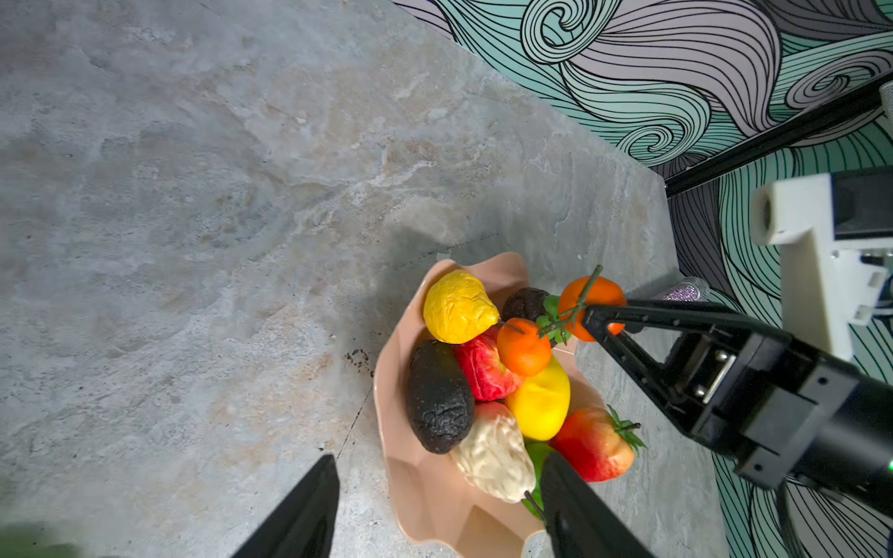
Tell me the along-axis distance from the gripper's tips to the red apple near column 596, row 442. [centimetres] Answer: 12.5 cm.
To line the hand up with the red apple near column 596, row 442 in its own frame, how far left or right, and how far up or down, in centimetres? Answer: Right 14.0 cm / down 14.9 cm.
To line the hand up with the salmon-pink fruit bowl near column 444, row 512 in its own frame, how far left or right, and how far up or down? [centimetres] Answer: Right 0.6 cm / down 17.7 cm.
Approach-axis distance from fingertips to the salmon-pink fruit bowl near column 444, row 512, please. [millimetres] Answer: 88 mm.
